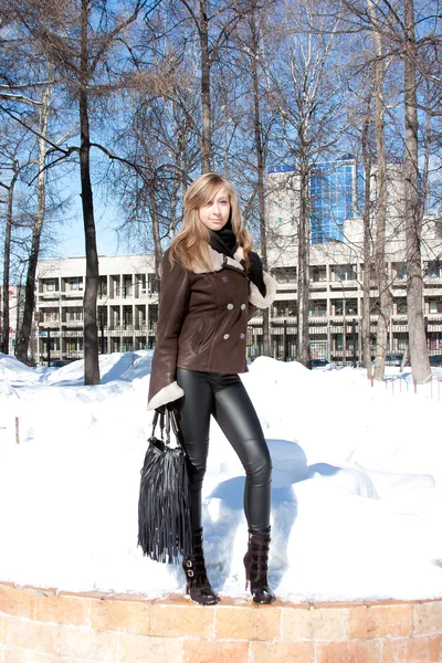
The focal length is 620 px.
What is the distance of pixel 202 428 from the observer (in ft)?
8.86

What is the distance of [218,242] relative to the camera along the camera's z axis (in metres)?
2.80

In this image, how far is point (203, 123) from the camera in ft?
41.4

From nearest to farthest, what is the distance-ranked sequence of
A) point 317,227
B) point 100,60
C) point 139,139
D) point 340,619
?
point 340,619
point 100,60
point 139,139
point 317,227

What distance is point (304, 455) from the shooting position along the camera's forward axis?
4.05 metres

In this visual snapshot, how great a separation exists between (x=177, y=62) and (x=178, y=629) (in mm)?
12116

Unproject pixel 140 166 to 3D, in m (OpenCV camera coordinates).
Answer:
(-1.78, -3.67, 13.85)

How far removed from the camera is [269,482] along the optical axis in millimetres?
2686

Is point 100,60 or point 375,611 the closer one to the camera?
point 375,611

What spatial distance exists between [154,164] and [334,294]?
58536mm

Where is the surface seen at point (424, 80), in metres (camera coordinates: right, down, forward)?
(3.50, -4.31, 10.70)

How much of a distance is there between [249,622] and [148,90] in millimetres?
10937

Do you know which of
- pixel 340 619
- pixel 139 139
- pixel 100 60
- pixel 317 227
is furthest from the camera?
pixel 317 227

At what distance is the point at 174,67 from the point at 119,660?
459 inches

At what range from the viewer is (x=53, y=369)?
63.7 ft

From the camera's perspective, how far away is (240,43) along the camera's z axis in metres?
13.2

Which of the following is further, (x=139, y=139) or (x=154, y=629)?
(x=139, y=139)

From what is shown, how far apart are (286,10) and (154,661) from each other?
13.9 metres

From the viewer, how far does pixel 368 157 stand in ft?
66.2

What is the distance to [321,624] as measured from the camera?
2.47 metres

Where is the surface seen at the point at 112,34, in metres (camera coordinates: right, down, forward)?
(-2.07, -5.65, 11.87)

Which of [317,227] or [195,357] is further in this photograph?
[317,227]

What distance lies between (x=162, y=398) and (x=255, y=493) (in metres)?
0.57
